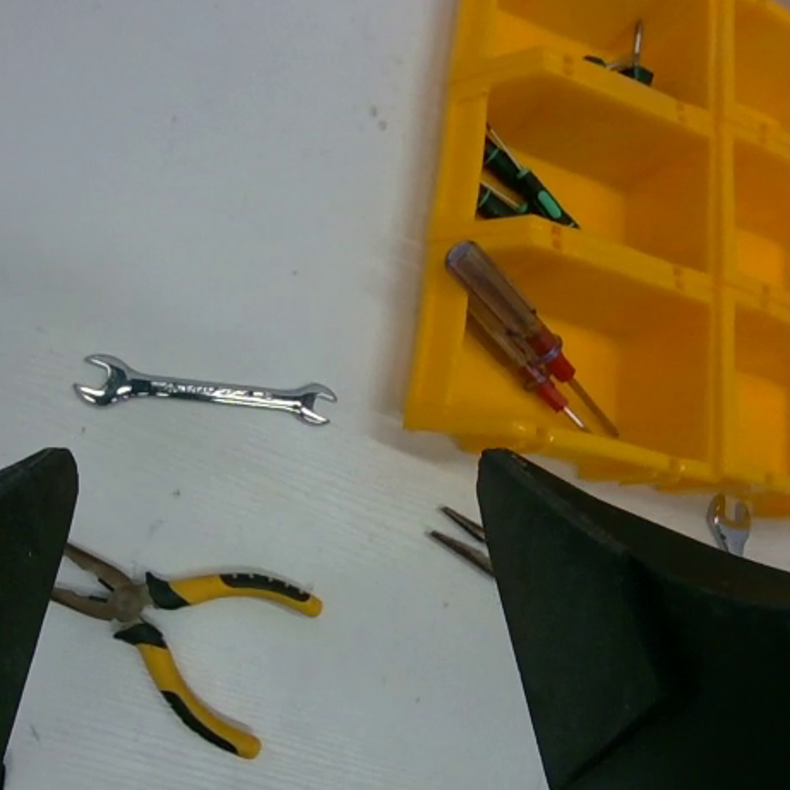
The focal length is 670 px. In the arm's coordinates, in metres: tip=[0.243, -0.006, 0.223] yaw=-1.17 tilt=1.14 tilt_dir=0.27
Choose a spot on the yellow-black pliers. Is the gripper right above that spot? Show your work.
Yellow-black pliers: at (127, 600)
Spot straight below the gripper: (179, 515)
Gap right in the picture ~ -0.026 m
Gap up in the picture ~ -0.043 m
Picture right, in the arm's axes = (cos(yaw), sin(yaw)) = (cos(-1.17), sin(-1.17)) = (0.390, -0.921)
Picture up, in the arm's axes = (-sin(yaw), cos(yaw)) = (0.921, 0.390)
Move = gap right * picture right + gap up * picture up = -0.026 * (0.390, -0.921) + (-0.043) * (0.921, 0.390) = (-0.050, 0.007) m
Target = tip + move = (0.243, -0.006) + (-0.050, 0.007) = (0.193, 0.001) m
Length of the move = sqrt((-0.050)**2 + 0.007**2) = 0.050 m
Lined up (within 0.02 m)? 0.050 >= 0.02, so no
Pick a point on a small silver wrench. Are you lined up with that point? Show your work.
Small silver wrench: at (122, 383)
Spot straight below the gripper: (179, 515)
Gap right in the picture ~ -0.035 m
Gap up in the picture ~ 0.072 m
Picture right, in the arm's axes = (cos(yaw), sin(yaw)) = (cos(-1.17), sin(-1.17)) = (0.390, -0.921)
Picture up, in the arm's axes = (-sin(yaw), cos(yaw)) = (0.921, 0.390)
Move = gap right * picture right + gap up * picture up = -0.035 * (0.390, -0.921) + 0.072 * (0.921, 0.390) = (0.053, 0.060) m
Target = tip + move = (0.243, -0.006) + (0.053, 0.060) = (0.296, 0.054) m
Length of the move = sqrt(0.053**2 + 0.060**2) = 0.080 m
Lined up (within 0.02 m)? 0.080 >= 0.02, so no
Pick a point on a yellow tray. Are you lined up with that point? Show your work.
Yellow tray: at (694, 297)
Spot straight below the gripper: (179, 515)
Gap right in the picture ~ 0.295 m
Gap up in the picture ~ 0.128 m
Picture right, in the arm's axes = (cos(yaw), sin(yaw)) = (cos(-1.17), sin(-1.17)) = (0.390, -0.921)
Picture up, in the arm's axes = (-sin(yaw), cos(yaw)) = (0.921, 0.390)
Move = gap right * picture right + gap up * picture up = 0.295 * (0.390, -0.921) + 0.128 * (0.921, 0.390) = (0.233, -0.222) m
Target = tip + move = (0.243, -0.006) + (0.233, -0.222) = (0.476, -0.228) m
Length of the move = sqrt(0.233**2 + (-0.222)**2) = 0.322 m
Lined up (within 0.02 m)? 0.322 >= 0.02, so no
